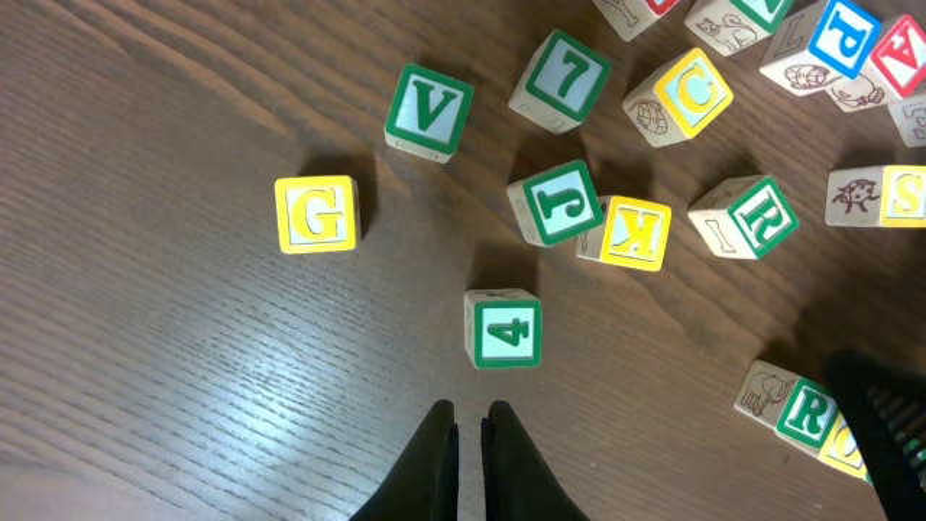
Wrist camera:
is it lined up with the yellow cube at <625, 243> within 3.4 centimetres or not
No.

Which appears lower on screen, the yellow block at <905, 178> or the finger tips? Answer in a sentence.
The finger tips are lower in the shot.

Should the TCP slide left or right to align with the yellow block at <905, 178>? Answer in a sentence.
With the gripper as reference, the yellow block at <905, 178> sits to the right.

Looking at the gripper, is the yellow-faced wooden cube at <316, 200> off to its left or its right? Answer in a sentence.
Relative to my fingers, the yellow-faced wooden cube at <316, 200> is on my left.

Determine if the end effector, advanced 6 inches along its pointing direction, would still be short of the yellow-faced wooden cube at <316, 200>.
No.

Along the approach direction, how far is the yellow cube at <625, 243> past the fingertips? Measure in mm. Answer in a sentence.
Measured along the approach axis, the fingertips are short of the yellow cube at <625, 243> by 121 millimetres.

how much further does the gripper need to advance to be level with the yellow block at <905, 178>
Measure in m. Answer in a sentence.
Measured along the approach axis, the fingertips are short of the yellow block at <905, 178> by 0.152 metres.

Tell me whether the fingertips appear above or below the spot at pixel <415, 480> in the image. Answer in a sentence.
In the image, the fingertips are above the spot at pixel <415, 480>.

